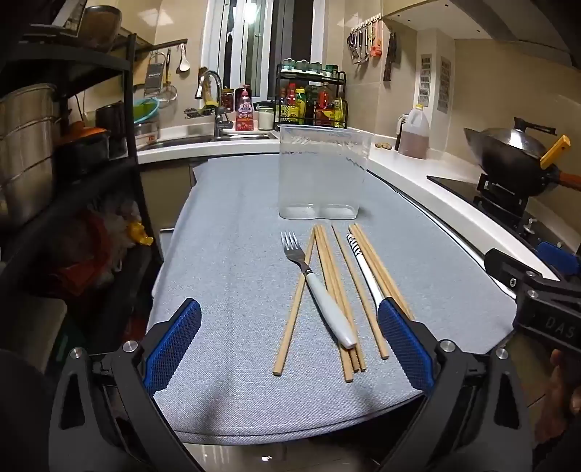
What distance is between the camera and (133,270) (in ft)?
2.242

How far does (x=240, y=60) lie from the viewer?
1.075 m

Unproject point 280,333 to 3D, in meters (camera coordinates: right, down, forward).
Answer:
(-0.010, 0.089, 0.191)

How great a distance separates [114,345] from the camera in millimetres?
425

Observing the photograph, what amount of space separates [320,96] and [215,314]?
1.271m

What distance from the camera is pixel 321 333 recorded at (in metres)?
0.193

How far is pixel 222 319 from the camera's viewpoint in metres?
0.198

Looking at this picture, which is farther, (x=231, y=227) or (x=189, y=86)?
(x=189, y=86)

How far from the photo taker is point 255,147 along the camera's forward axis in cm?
77.6

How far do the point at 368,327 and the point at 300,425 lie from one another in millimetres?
116

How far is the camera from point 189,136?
3.741 feet

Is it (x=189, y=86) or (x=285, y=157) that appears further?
(x=189, y=86)

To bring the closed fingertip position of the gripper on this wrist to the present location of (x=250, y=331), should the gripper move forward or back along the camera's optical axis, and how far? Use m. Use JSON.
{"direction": "forward", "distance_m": 0.059}

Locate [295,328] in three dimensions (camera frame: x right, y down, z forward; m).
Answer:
(0.005, 0.087, 0.197)

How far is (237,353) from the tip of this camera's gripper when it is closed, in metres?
0.088

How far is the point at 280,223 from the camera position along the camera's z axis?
14.38 inches

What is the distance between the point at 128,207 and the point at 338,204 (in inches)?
32.36

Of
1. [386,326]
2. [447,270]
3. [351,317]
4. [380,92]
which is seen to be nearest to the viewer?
[386,326]

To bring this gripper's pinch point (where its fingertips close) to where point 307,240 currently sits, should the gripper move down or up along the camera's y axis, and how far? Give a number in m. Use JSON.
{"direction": "up", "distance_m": 0.027}

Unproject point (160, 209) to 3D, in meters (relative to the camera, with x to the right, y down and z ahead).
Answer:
(-0.545, -0.110, 0.817)

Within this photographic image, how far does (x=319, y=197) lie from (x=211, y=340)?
0.919 feet

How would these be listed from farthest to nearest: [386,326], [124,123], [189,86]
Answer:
1. [189,86]
2. [124,123]
3. [386,326]

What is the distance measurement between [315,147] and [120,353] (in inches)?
13.28

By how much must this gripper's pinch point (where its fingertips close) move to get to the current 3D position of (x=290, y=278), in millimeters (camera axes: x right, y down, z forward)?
(0, 15, 126)

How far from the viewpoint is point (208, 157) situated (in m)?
0.760

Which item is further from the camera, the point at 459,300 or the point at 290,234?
the point at 290,234

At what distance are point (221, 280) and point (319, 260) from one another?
12.8cm
